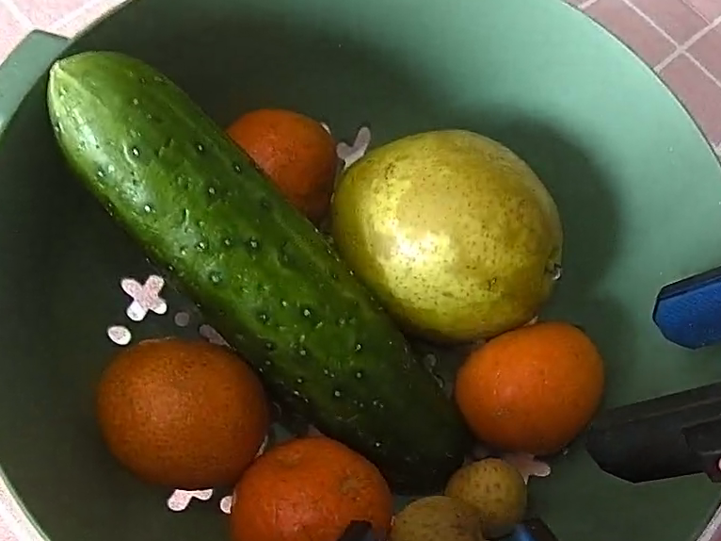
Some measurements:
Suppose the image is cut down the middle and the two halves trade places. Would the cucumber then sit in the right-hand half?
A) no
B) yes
B) yes
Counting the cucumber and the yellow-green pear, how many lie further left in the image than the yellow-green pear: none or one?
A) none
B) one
B) one
